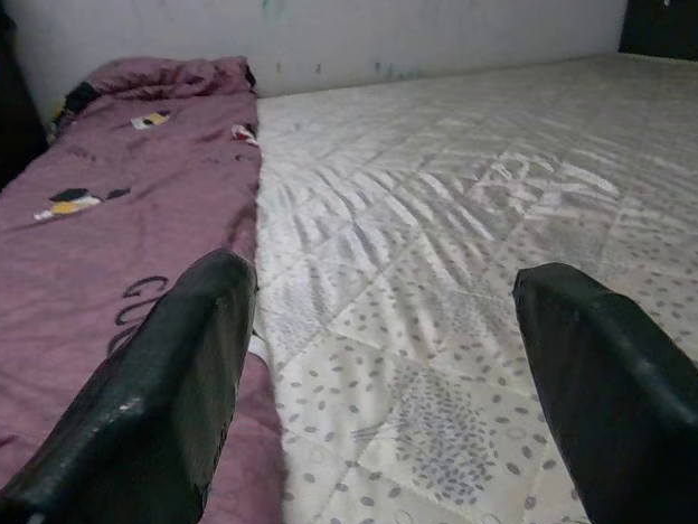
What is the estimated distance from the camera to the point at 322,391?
34.9 cm

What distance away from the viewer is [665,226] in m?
0.52

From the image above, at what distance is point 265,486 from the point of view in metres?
0.27

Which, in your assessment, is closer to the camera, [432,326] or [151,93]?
[432,326]

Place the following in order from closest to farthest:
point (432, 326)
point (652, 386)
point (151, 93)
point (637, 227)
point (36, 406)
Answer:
point (652, 386), point (36, 406), point (432, 326), point (637, 227), point (151, 93)

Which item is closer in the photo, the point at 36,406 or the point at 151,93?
the point at 36,406

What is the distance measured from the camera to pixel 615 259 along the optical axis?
0.47 m

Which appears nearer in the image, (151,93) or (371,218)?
(371,218)

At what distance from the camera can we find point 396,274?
48.1 cm

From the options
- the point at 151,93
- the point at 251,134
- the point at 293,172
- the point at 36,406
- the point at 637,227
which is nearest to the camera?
the point at 36,406

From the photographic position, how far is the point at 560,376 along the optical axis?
0.08 m

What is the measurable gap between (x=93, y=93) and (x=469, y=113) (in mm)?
992

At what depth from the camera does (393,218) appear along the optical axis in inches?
23.43

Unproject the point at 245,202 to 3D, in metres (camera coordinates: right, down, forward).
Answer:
(-0.144, -0.083, 0.633)

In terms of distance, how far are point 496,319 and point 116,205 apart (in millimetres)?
553

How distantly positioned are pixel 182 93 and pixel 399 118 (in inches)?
24.48

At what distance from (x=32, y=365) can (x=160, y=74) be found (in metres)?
1.09

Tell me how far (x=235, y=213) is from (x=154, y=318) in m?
0.54

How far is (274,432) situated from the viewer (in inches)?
12.21

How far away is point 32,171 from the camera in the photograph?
2.748 feet

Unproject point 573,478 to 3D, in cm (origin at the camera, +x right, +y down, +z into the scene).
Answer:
(3.9, 3.8, 8.1)

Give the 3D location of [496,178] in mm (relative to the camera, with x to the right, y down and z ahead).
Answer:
(220, -125, 682)

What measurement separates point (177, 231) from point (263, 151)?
38.5 cm
